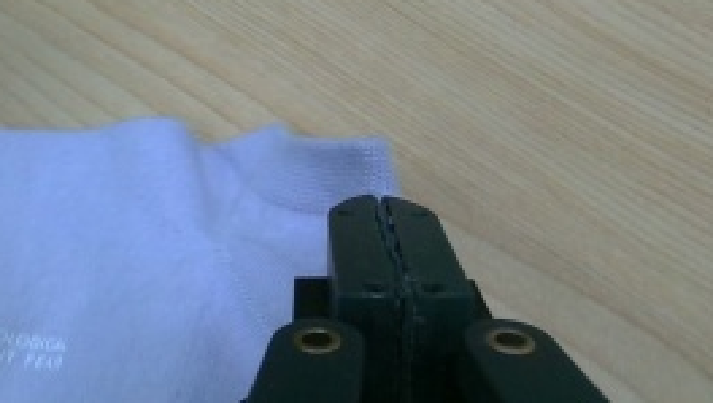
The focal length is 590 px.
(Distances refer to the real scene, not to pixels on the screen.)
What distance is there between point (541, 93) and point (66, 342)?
0.141 meters

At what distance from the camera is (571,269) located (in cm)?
14.7

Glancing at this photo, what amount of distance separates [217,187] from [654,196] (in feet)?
0.374

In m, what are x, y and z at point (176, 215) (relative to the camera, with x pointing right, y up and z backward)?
(-0.045, -0.003, -0.143)

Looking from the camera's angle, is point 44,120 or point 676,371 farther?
point 44,120

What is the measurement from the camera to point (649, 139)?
0.540 ft

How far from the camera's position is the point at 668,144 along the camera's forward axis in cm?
16.3

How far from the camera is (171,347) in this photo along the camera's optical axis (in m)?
0.119

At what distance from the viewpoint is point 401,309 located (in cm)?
8.0

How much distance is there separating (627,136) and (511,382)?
0.123m

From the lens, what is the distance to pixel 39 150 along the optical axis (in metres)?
0.160

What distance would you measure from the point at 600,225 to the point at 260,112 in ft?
0.328

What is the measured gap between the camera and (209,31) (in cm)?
19.5

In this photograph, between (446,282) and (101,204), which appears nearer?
(446,282)

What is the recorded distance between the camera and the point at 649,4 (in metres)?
0.190

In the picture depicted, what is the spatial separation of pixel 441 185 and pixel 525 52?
0.055 meters

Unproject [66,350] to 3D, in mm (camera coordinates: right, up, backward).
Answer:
(-61, -31, -120)

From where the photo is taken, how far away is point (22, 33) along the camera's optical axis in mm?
201

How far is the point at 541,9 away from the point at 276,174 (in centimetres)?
10.4

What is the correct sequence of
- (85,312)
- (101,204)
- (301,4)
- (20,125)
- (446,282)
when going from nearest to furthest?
1. (446,282)
2. (85,312)
3. (101,204)
4. (20,125)
5. (301,4)

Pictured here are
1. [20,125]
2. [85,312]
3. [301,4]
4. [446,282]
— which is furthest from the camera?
[301,4]

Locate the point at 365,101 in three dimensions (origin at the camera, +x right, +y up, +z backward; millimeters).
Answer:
(3, 30, -177)

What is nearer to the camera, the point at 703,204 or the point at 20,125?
the point at 703,204
